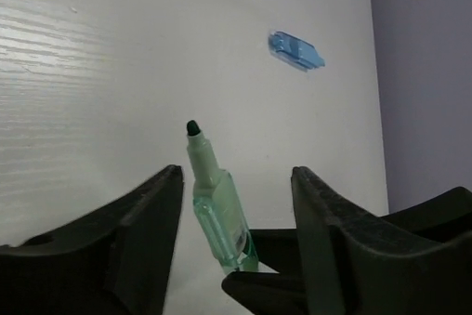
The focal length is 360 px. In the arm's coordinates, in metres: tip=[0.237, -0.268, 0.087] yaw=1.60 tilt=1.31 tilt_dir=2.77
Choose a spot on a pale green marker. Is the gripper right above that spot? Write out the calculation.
Pale green marker: at (216, 201)
Where the gripper would land: (115, 181)
Offset right in the picture ≈ 0.013 m
Offset up in the picture ≈ -0.011 m
Picture right, in the arm's axes = (cos(yaw), sin(yaw)) = (cos(1.60), sin(1.60)) = (-0.029, 1.000)
Picture up, in the arm's axes = (-sin(yaw), cos(yaw)) = (-1.000, -0.029)
Move = offset right * picture right + offset up * picture up = 0.013 * (-0.029, 1.000) + (-0.011) * (-1.000, -0.029) = (0.011, 0.013) m
Goal = tip + move = (0.237, -0.268) + (0.011, 0.013) = (0.248, -0.255) m
Length of the move = sqrt(0.011^2 + 0.013^2) = 0.017 m
Lined up (within 0.02 m)? 0.017 < 0.02, so yes
